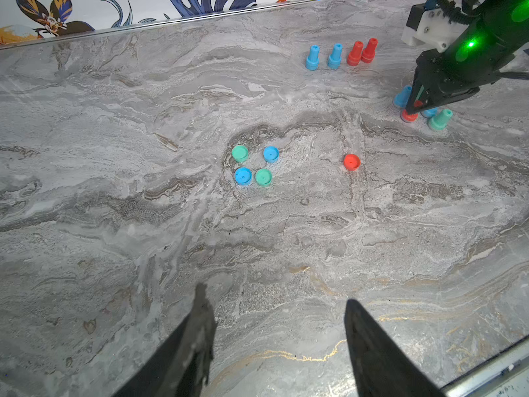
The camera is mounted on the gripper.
### Coming at the green cap seen at (238, 152) from the side opposite the gripper: is that from the right or left in the image?
left

### Quick one, camera's view: which side of the green cap seen at (238, 152) is farther from the gripper, left or right?
left

